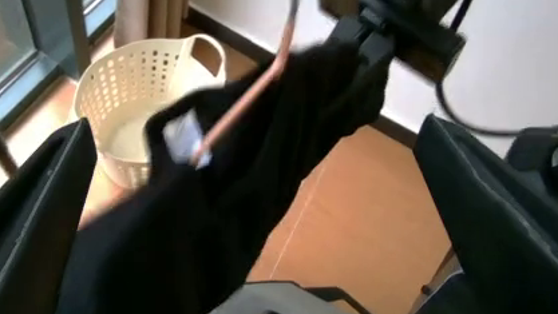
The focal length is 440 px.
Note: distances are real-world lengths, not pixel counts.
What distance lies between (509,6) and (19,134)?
4.930 feet

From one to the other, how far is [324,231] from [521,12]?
84.5 cm

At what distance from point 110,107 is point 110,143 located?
121mm

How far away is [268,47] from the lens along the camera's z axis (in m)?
1.744

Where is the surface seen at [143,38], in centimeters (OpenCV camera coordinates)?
(-45.5, -40.1, 140.6)

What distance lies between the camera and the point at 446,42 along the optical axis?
1.178 ft

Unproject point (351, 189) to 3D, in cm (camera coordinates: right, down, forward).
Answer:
(25.3, 11.5, 160.2)

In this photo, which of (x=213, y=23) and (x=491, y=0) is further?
(x=213, y=23)

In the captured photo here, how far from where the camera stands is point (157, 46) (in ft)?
4.144

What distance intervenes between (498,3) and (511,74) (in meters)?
0.236

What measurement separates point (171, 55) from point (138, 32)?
184 mm

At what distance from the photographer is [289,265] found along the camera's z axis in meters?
1.411

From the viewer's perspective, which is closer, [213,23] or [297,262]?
[297,262]

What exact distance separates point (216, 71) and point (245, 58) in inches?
19.47

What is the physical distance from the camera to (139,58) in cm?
127.7

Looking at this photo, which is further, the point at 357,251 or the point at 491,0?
the point at 357,251

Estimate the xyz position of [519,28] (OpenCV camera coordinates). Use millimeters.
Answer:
(635, -343, 1224)

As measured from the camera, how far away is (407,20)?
1.207 feet

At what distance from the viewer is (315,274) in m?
1.420

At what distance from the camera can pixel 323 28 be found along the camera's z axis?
60.61 inches

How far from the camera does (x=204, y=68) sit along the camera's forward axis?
1.315 m
